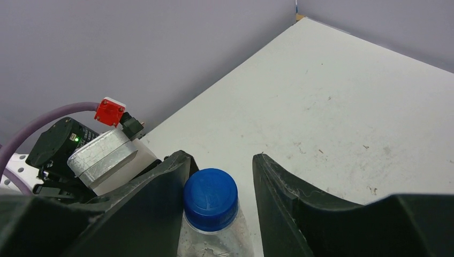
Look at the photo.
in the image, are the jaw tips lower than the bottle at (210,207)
no
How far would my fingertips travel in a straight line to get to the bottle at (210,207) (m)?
0.039 meters
